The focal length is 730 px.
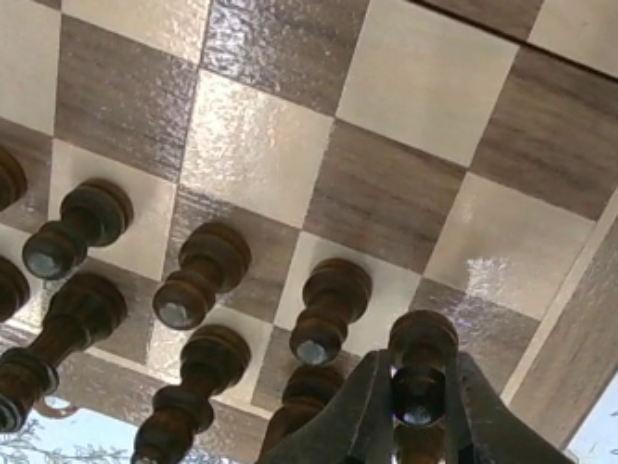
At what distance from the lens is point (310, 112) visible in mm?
160

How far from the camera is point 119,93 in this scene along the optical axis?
0.560 ft

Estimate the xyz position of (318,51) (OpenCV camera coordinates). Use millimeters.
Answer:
(2, -37, 153)

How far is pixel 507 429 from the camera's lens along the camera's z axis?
96 mm

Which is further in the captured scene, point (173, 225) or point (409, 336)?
point (173, 225)

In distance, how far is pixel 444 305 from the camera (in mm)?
174

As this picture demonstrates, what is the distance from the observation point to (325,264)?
175 mm

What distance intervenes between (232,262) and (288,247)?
0.01 m

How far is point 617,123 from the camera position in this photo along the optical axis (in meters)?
0.14

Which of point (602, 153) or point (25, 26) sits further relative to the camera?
point (25, 26)

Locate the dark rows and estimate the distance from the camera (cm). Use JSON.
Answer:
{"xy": [73, 244], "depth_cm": 16.7}

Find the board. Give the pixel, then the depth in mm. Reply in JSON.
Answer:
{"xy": [286, 30], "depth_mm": 153}

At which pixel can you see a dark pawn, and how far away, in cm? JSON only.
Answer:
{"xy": [420, 344], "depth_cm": 15.4}

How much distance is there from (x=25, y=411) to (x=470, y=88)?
11.8cm

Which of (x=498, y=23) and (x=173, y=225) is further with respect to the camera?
(x=173, y=225)

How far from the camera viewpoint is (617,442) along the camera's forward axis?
8.26 inches

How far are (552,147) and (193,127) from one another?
7.9 cm

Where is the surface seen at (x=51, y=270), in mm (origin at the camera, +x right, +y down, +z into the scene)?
(-54, 8, 165)

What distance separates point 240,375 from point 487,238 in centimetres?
7.6

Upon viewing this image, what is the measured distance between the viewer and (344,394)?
4.62 inches
